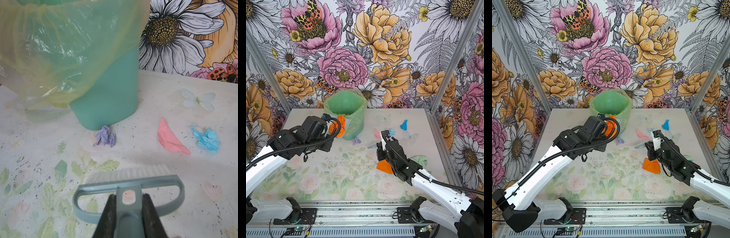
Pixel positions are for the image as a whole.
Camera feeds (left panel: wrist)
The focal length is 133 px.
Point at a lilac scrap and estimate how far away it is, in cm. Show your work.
Position in the image: (105, 138)
Edge pixels: (95, 135), (115, 136)
Size in the image = sqrt((115 - 95)**2 + (136 - 135)**2) = 20 px
Actual size ~ 5.2 cm
Distance from the camera = focal length * actual size / size in the image = 133 * 5.2 / 20 = 34.6 cm
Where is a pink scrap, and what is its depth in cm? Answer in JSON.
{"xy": [169, 138], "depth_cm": 34.3}
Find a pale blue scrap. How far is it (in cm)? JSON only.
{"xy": [207, 139], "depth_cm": 31.2}
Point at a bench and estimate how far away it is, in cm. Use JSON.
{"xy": [4, 123], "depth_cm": 42.9}
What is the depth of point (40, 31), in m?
0.15
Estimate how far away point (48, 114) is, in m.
0.44
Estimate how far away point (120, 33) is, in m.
0.20
